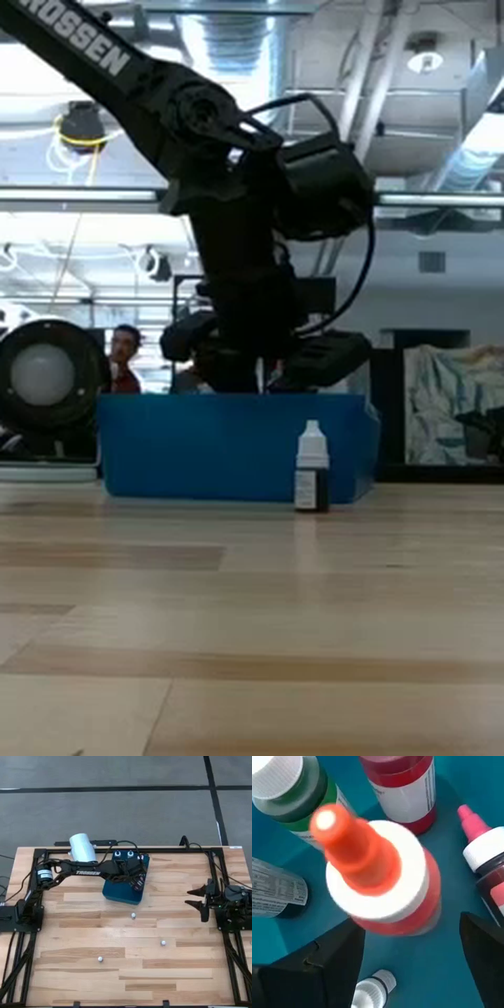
Can you tell me how I should move the hand, sideways, vertically and forward or back, to get to the orange-tipped red bottle at <377, 876>? Give it in cm. Count left and up and forward as positive. 1.4, 3.9, -4.6
